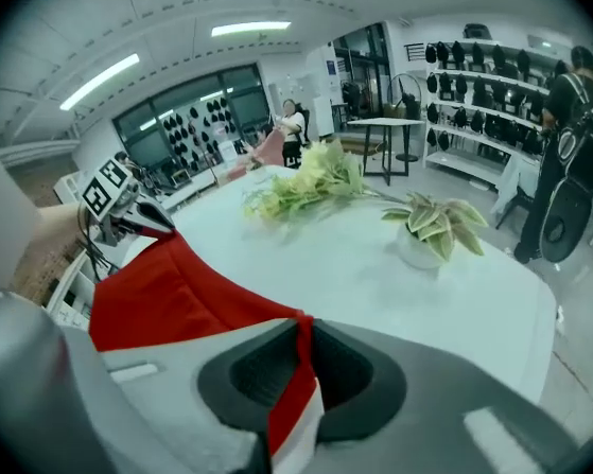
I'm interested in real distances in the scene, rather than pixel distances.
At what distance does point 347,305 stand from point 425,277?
0.093 m

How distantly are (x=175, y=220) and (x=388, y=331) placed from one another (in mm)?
595

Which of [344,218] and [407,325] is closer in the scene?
[407,325]

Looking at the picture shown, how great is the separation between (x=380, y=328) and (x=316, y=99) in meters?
4.775

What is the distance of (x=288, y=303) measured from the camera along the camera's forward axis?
0.546 ft

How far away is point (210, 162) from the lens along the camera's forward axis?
355.4cm

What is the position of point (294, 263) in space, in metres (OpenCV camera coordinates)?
(-0.003, 0.034, 0.206)

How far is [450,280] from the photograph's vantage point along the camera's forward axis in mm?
128

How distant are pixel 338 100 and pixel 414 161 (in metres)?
3.374

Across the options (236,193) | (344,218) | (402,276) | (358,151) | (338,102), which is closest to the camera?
(402,276)

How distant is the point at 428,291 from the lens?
0.428 ft

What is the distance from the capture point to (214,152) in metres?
3.482

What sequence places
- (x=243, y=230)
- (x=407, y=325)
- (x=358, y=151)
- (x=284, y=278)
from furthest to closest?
(x=358, y=151)
(x=243, y=230)
(x=284, y=278)
(x=407, y=325)

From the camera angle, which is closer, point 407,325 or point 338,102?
point 407,325

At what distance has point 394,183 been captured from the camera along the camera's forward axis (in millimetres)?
1834

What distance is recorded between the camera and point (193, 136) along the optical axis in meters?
3.073

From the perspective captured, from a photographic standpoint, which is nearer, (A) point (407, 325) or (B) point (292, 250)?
(A) point (407, 325)

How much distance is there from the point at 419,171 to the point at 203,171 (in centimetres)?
450.6

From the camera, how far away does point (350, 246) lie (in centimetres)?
20.1

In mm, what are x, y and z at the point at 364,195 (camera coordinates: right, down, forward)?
(114, -71, 254)

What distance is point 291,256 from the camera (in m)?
0.217

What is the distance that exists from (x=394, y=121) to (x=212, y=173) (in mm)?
3655

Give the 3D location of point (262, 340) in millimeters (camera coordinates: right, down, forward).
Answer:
(-19, 57, 78)
